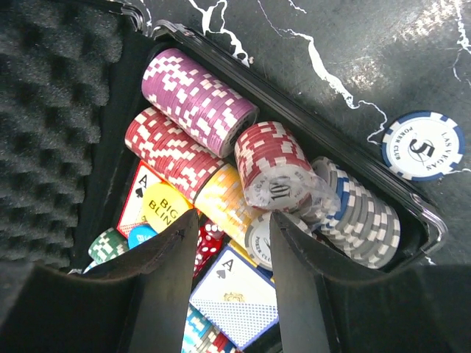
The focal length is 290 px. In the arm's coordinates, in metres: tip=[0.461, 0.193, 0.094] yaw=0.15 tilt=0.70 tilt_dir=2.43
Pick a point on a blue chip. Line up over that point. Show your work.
Blue chip: at (141, 233)
Spot straight below the gripper: (246, 206)
Gap right in the picture ≈ -0.116 m
Gap up in the picture ≈ -0.063 m
Picture right, in the arm's axes = (cos(yaw), sin(yaw)) = (cos(0.15), sin(0.15)) = (0.989, 0.149)
Picture up, in the arm's axes = (-sin(yaw), cos(yaw)) = (-0.149, 0.989)
Move = gap right × picture right + gap up × picture up = -0.116 × (0.989, 0.149) + (-0.063) × (-0.149, 0.989) = (-0.105, -0.080) m
Goal = tip + move = (0.461, 0.193) + (-0.105, -0.080) = (0.356, 0.113) m
Distance to move = √((-0.105)² + (-0.080)²) = 0.132 m
Lined up before moving (within 0.02 m)? 0.132 ≥ 0.02, so no
